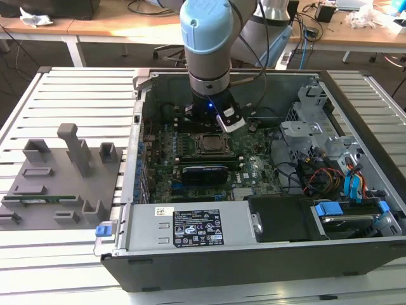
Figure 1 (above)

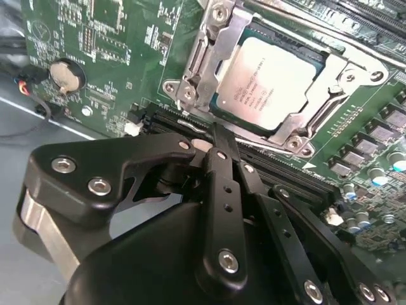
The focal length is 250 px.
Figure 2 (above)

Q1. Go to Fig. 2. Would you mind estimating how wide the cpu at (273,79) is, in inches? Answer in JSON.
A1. {"value_in": 1.8}

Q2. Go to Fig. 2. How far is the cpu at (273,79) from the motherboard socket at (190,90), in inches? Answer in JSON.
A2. {"value_in": 1.8}

